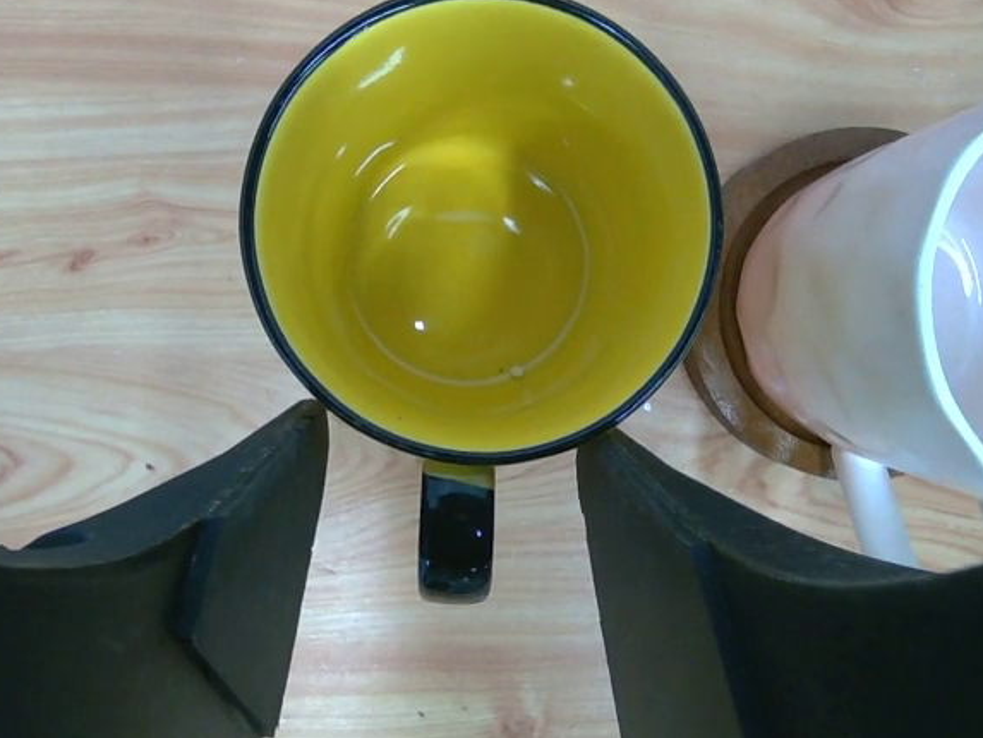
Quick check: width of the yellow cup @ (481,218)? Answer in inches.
Approximately 3.3 in.
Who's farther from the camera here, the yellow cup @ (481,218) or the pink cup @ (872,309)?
The yellow cup.
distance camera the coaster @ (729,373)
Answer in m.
Approximately 0.206 m.
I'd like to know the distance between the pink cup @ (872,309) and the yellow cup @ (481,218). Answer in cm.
Approximately 9.6 cm.
